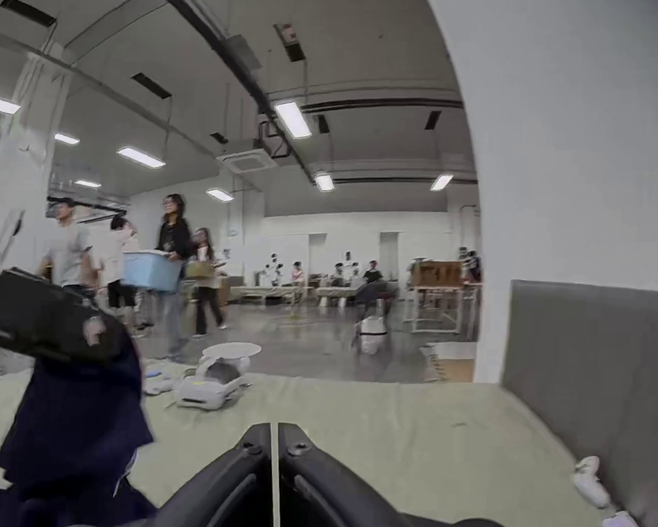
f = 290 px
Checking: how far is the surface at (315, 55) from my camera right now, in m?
About 4.889 meters.
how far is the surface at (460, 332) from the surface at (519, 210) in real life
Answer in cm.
Close to 362.7 centimeters.
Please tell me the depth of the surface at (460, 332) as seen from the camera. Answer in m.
That's 4.132 meters.
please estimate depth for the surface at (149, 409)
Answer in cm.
Depth: 63.5 centimeters.
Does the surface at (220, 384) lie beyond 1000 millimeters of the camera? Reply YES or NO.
NO.
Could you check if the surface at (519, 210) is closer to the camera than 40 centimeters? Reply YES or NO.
NO.
